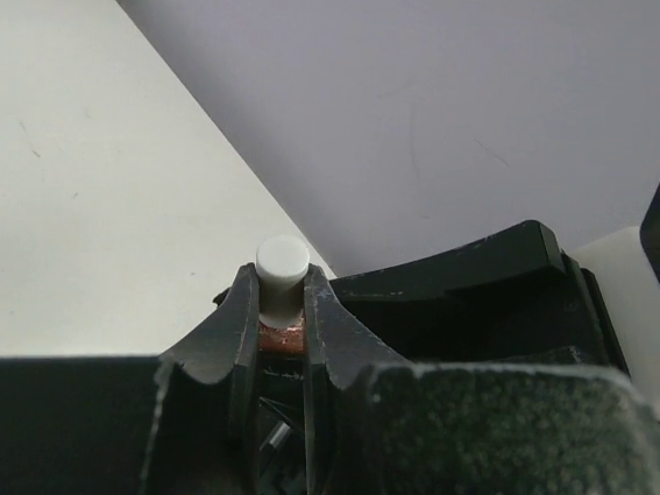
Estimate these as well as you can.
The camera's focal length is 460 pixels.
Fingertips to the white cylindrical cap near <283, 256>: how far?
1.5 cm.

